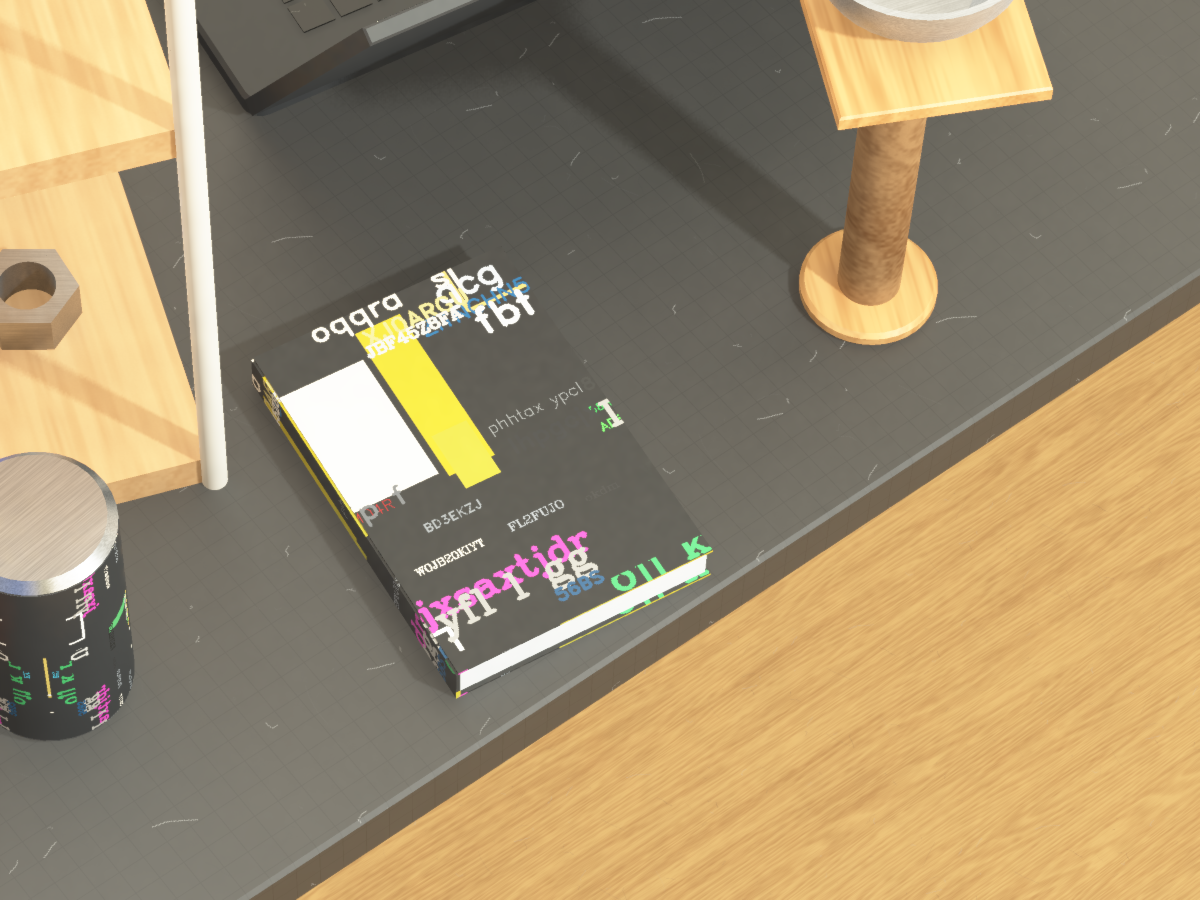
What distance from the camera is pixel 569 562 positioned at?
1816 mm

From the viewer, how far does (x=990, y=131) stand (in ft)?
6.47

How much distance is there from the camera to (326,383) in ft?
6.11

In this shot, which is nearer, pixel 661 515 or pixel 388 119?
pixel 661 515

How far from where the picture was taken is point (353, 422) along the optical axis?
1.85m

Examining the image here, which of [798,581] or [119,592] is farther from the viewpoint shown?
[798,581]

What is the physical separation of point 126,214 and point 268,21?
0.415ft

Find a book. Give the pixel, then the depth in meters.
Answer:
(480, 470), 1.840 meters

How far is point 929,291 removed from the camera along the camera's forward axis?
6.273ft

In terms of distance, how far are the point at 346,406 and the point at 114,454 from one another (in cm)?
10.0

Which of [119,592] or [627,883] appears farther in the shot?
[627,883]

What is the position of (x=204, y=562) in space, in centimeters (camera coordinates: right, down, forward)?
(-16.5, 4.7, 183.3)

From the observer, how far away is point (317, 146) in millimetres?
1954

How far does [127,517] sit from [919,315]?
1.160 ft

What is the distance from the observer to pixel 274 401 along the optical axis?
186.2cm

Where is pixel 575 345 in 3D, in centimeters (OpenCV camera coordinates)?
(-1.1, -4.5, 190.0)

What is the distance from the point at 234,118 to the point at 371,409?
181 mm

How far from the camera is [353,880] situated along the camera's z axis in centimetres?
274.6
